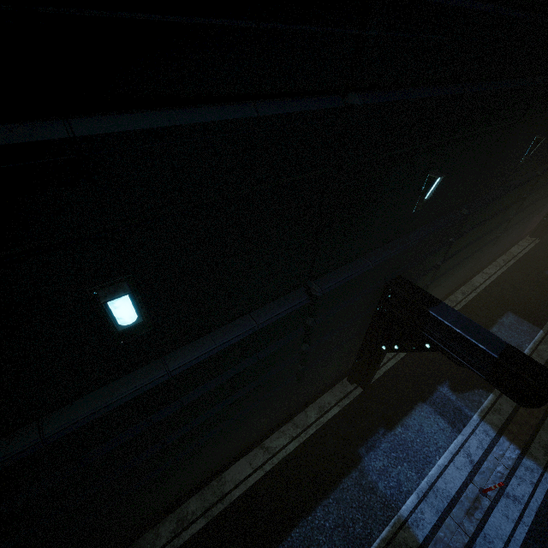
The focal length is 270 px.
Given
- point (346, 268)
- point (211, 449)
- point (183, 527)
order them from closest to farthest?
point (346, 268) < point (211, 449) < point (183, 527)

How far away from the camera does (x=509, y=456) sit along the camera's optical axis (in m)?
8.49

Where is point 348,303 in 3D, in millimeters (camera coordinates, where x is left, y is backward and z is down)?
(-1758, -6430, 693)

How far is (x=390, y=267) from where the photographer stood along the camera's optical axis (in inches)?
262

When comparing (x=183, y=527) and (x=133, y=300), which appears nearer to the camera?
(x=133, y=300)

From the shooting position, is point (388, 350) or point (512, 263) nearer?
point (388, 350)

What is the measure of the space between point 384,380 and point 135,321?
9747 mm

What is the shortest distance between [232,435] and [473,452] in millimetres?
7596

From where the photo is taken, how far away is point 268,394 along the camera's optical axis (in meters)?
6.61

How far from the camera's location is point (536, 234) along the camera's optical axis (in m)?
18.2

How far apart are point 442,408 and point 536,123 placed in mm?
9286

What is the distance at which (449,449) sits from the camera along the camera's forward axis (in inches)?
339

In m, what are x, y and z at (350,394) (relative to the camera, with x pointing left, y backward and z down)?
(-2.75, -9.84, 4.32)

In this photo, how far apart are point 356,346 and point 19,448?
8560 millimetres

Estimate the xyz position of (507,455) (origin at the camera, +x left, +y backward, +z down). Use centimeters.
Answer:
(-726, -852, 563)

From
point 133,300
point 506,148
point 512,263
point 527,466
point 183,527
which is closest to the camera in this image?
point 133,300

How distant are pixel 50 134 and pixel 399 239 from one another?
6735mm

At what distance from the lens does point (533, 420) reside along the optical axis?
9344 millimetres

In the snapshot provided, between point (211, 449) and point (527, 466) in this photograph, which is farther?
point (527, 466)

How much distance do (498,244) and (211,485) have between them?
17395 millimetres

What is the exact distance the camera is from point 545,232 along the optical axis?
17938mm

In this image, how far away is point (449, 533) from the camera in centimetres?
711

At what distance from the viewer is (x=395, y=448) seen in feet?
28.1
